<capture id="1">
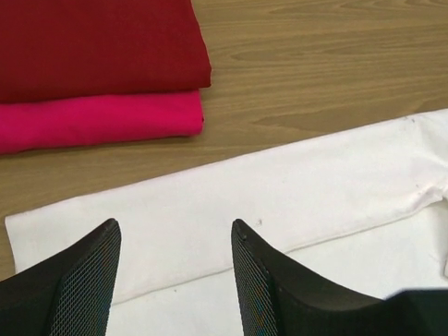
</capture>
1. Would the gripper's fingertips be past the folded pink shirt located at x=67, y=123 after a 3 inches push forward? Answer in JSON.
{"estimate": false}
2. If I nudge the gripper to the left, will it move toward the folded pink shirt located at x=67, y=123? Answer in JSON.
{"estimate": true}
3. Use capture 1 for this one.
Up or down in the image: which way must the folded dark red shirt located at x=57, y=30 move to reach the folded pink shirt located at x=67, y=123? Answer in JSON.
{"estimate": "down"}
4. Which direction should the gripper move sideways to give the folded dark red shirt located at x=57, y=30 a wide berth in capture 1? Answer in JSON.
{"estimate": "right"}
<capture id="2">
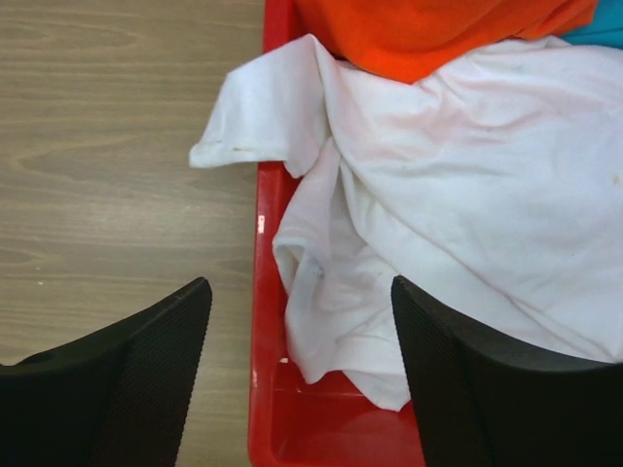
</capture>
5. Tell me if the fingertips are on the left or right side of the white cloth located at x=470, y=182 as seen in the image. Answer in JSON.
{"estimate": "left"}
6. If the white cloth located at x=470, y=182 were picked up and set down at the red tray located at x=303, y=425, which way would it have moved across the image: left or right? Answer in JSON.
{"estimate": "left"}
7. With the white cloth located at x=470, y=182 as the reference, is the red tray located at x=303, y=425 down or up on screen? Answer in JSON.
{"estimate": "down"}
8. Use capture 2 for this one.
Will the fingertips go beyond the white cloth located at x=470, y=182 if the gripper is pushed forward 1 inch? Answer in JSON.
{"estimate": false}
